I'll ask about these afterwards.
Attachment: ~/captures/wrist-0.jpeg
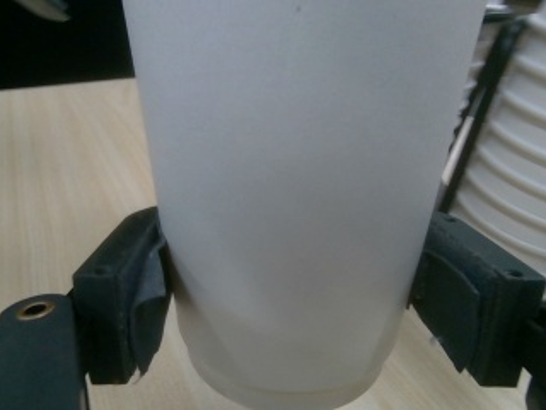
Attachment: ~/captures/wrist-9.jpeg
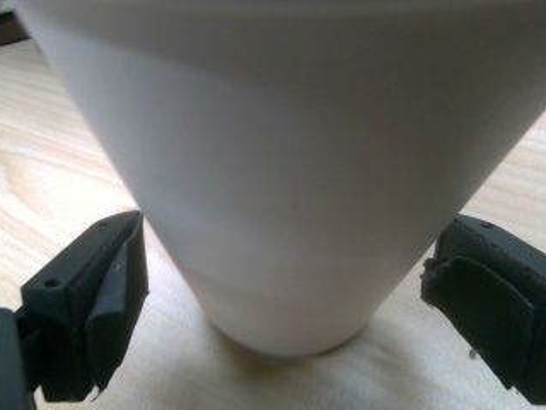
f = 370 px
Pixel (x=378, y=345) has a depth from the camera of 0.116 m.
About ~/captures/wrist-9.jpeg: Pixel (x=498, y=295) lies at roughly 0.070 m from the camera.
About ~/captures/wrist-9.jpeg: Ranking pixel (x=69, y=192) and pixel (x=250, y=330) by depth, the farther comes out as pixel (x=69, y=192).
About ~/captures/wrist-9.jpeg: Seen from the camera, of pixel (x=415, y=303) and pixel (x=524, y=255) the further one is pixel (x=415, y=303).
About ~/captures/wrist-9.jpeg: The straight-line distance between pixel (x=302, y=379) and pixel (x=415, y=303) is 0.046 m.
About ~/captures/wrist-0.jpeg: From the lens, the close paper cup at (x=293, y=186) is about 0.056 m away.
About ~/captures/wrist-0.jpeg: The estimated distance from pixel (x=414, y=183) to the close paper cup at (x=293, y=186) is 0.021 m.
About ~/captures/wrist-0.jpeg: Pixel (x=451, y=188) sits 0.208 m from the camera.
